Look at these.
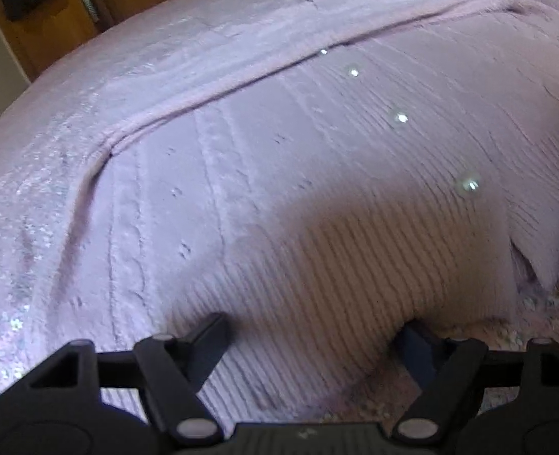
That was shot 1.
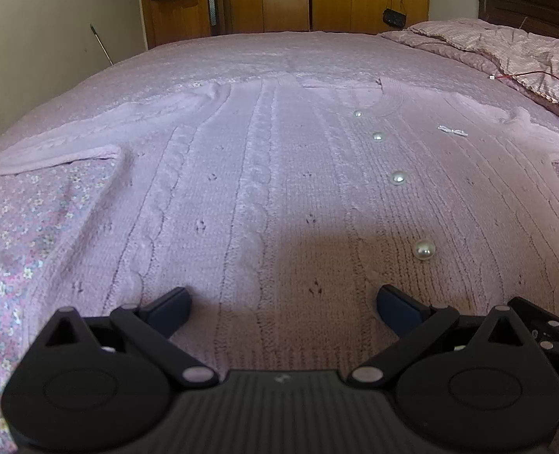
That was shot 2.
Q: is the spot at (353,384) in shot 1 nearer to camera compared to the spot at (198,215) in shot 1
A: yes
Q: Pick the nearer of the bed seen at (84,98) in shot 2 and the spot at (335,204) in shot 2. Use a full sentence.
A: Looking at the bed seen at (84,98) in shot 2 and the spot at (335,204) in shot 2, what sits nearer the lens is the spot at (335,204) in shot 2.
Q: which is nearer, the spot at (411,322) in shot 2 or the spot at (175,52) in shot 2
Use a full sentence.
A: Comparing how far the spot at (411,322) in shot 2 and the spot at (175,52) in shot 2 are from the camera, the nearer is the spot at (411,322) in shot 2.
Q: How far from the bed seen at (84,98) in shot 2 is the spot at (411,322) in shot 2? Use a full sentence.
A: The straight-line distance between the spot at (411,322) in shot 2 and the bed seen at (84,98) in shot 2 is 68.0cm.
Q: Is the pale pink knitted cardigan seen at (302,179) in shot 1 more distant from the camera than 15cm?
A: yes
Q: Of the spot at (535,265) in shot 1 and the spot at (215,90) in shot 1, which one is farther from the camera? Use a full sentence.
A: Comparing the spot at (535,265) in shot 1 and the spot at (215,90) in shot 1, the more distant object is the spot at (215,90) in shot 1.
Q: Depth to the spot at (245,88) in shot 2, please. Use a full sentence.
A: The distance between the lens and the spot at (245,88) in shot 2 is 41.4cm.
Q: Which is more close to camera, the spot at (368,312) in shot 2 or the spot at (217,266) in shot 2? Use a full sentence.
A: Looking at the spot at (368,312) in shot 2 and the spot at (217,266) in shot 2, the camera sits closer to the spot at (368,312) in shot 2.
